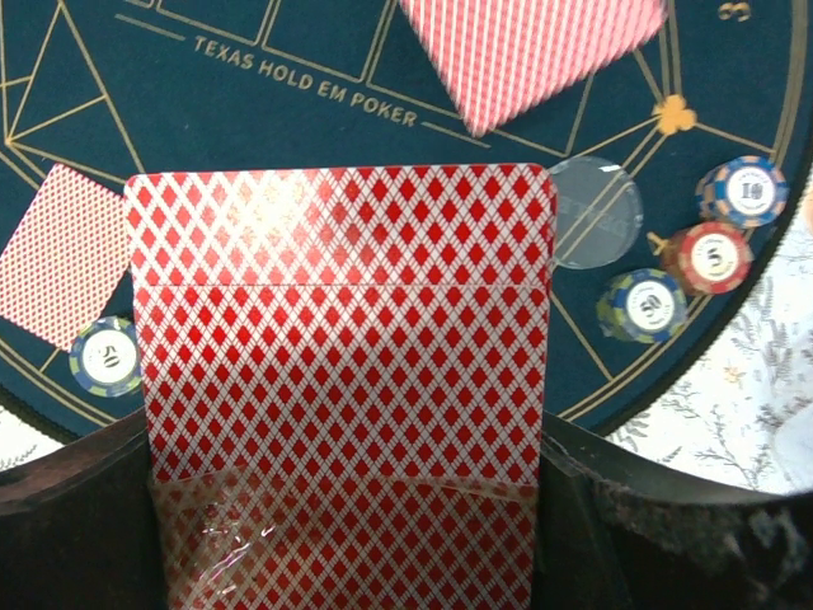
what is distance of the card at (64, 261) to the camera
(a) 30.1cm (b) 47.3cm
a
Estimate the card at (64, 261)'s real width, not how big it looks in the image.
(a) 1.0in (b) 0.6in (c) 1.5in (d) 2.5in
d
